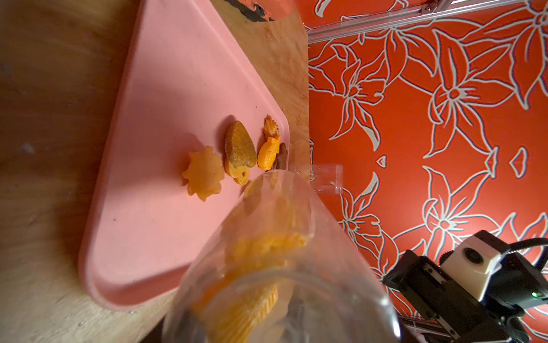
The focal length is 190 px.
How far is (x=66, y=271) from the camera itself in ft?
0.31

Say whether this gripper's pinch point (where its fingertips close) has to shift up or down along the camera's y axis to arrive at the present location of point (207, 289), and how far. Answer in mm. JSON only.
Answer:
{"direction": "up", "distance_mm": 16}

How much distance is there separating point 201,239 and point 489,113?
2.772 ft

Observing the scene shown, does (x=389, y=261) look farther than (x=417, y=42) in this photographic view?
Yes

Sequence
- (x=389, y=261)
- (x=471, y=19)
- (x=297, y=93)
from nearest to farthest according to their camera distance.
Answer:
(x=297, y=93) < (x=471, y=19) < (x=389, y=261)

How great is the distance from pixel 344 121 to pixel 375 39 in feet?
0.89

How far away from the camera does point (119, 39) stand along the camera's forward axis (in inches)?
4.45

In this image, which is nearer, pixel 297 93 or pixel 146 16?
pixel 146 16

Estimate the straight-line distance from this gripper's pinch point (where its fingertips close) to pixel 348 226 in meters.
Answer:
0.76

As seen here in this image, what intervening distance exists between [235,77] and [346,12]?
0.58 m

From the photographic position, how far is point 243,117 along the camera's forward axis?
0.25 meters

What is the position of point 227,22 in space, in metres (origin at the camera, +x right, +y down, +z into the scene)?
(-0.056, -0.153, 0.218)

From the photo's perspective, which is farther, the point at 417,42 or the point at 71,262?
the point at 417,42

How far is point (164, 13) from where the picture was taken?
0.451 feet

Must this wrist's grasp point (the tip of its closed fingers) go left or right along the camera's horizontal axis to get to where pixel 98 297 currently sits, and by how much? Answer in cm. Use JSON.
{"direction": "left", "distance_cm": 8.9}

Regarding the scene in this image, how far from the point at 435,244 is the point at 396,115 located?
446 millimetres

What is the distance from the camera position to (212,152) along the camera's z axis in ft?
0.56

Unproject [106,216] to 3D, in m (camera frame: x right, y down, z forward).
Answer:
(-0.095, 0.026, 0.107)

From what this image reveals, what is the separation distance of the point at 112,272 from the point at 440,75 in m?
0.85

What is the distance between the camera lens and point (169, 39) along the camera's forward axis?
143 millimetres

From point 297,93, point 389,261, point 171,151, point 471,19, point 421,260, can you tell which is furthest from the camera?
point 389,261

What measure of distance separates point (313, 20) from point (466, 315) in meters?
0.75

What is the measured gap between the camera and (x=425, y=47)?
0.61 m

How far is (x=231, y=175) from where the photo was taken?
0.21 metres

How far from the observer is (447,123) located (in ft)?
2.02

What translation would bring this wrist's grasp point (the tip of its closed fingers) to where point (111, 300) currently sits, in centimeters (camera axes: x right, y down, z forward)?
(-8.8, 1.7, 0.7)

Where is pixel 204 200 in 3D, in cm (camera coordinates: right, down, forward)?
(-6.2, 2.8, 16.4)
